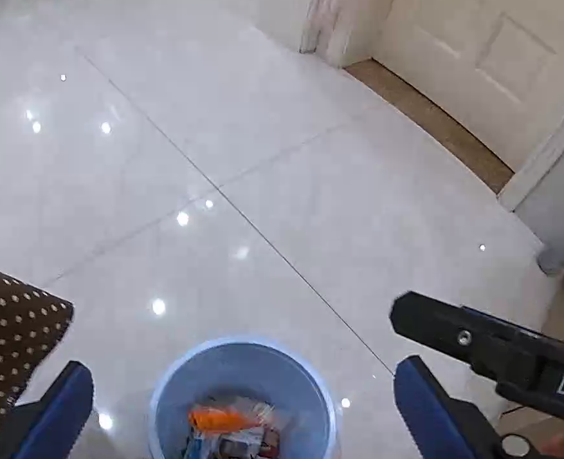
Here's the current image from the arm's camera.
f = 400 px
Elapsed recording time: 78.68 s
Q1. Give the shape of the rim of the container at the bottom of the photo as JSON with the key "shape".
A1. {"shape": "round"}

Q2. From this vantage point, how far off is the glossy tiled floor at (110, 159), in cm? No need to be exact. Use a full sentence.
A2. The distance from the camera to the glossy tiled floor at (110, 159) is 102 centimeters.

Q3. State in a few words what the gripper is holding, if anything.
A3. nothing

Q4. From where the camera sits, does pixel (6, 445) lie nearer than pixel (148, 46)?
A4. Yes.

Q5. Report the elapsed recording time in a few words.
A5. 78.68 s

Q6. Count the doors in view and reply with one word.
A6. One

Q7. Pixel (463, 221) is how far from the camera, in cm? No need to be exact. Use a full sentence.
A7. Along the camera's viewing axis, pixel (463, 221) is 118 centimeters out.

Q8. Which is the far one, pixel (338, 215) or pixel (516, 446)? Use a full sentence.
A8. Of the pair pixel (338, 215) and pixel (516, 446), the one farther out is pixel (338, 215).

